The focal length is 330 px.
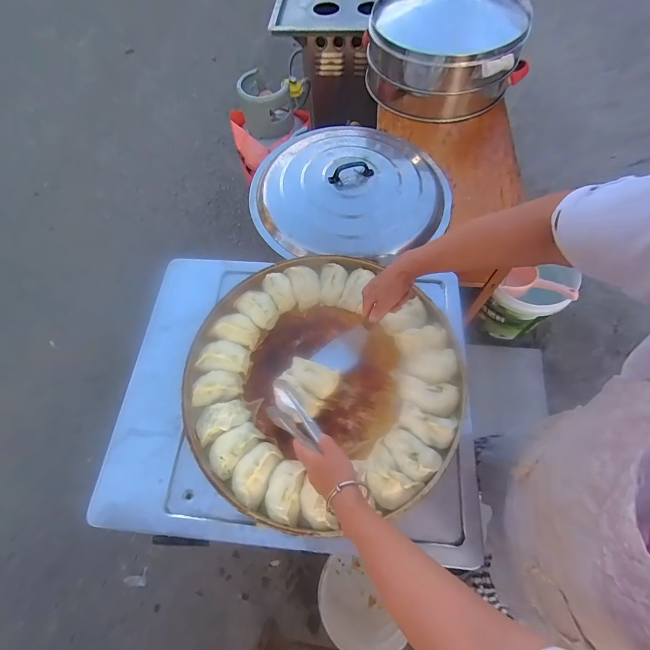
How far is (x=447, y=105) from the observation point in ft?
3.433

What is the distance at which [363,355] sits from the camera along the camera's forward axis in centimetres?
70.9

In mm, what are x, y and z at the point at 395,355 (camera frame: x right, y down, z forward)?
(151, 66, 702)

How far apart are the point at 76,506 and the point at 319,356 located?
1263 millimetres

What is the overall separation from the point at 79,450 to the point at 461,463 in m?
1.505

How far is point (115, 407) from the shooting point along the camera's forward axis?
1.457m

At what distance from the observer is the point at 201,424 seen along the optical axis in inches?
25.71

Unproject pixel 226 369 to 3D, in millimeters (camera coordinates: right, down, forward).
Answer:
(-206, 92, 690)

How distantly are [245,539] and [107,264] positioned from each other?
5.991 feet

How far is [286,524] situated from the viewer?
0.555 m

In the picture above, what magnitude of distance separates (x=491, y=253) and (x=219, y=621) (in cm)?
143.5

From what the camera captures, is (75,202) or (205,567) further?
(75,202)

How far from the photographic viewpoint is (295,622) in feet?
3.619

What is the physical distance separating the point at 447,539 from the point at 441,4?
1415mm

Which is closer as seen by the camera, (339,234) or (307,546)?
(307,546)

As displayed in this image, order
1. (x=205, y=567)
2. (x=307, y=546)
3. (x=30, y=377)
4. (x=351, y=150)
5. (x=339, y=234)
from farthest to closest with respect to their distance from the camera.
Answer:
(x=30, y=377) > (x=205, y=567) > (x=351, y=150) > (x=339, y=234) > (x=307, y=546)

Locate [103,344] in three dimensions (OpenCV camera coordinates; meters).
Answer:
(-1.138, 0.101, 1.692)

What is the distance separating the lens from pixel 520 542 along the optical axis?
0.547 m

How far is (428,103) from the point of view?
108.8 cm

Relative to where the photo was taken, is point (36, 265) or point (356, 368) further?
point (36, 265)

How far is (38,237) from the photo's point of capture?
1.802 meters

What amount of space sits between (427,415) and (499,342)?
973 millimetres

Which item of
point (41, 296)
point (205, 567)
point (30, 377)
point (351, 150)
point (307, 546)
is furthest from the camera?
point (41, 296)
